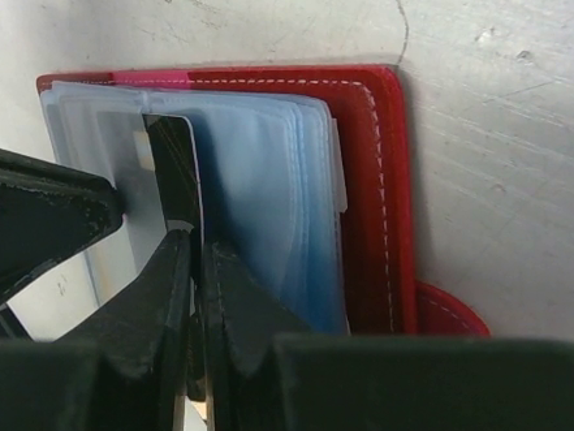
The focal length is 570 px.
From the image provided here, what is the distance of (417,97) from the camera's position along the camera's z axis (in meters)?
0.098

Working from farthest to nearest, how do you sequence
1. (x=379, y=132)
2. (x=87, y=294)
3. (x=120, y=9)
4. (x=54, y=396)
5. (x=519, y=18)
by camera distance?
(x=87, y=294) > (x=120, y=9) > (x=379, y=132) > (x=519, y=18) > (x=54, y=396)

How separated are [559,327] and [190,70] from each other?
0.305 feet

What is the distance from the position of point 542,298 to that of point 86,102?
13.7 centimetres

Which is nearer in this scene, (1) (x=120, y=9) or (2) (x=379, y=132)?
(2) (x=379, y=132)

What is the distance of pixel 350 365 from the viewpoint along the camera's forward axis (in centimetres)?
3.4

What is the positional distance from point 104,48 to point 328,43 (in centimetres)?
9.0

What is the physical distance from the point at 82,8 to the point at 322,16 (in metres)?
0.098

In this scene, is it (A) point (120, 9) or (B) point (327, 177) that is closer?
(B) point (327, 177)

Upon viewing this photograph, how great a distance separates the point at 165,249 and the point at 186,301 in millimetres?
33

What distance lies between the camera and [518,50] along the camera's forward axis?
8.3 centimetres

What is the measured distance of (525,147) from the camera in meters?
0.089

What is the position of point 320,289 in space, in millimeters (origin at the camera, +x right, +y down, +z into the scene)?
(7, 15, 120)

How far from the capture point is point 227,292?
10.0cm

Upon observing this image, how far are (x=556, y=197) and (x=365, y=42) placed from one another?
0.039 metres

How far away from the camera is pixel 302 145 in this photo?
0.361 ft

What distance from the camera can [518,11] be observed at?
0.081m

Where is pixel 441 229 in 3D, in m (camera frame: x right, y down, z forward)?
(0.027, 0.002, 0.105)

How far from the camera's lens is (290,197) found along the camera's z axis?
0.384ft

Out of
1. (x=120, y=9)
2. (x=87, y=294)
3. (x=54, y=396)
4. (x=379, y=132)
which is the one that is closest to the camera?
(x=54, y=396)

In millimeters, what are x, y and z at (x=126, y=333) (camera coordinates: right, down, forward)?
(-23, 17, 79)

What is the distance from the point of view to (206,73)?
0.423 feet

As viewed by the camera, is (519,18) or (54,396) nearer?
(54,396)
